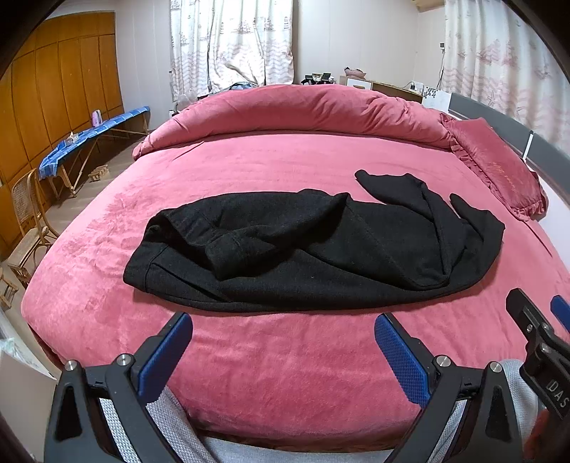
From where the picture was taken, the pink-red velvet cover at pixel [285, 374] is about twenty-four centimetres away.
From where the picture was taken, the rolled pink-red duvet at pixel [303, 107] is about seventy-five centimetres away.
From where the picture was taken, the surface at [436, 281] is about thirty centimetres away.
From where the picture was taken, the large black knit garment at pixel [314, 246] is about thirty-four centimetres away.
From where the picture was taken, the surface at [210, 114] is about seventy-three centimetres away.
